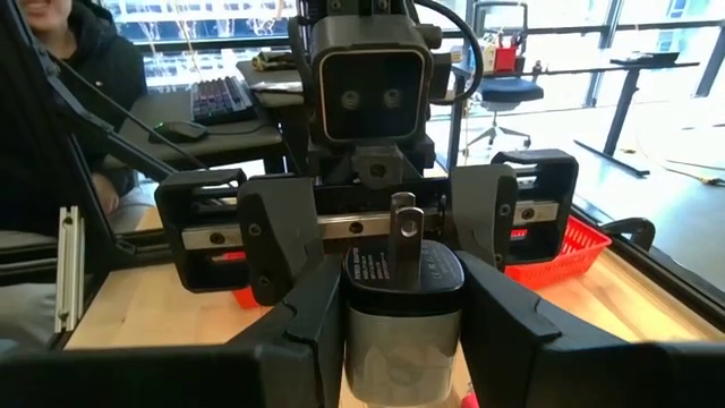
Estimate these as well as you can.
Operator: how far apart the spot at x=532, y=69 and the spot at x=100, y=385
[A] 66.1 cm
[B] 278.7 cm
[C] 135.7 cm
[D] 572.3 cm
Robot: B
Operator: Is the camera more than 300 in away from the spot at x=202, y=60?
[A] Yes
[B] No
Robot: B
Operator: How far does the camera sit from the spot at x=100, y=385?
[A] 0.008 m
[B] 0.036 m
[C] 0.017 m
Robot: B
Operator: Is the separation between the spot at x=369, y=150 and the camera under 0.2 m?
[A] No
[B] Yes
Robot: B
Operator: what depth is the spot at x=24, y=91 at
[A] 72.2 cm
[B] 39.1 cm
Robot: B
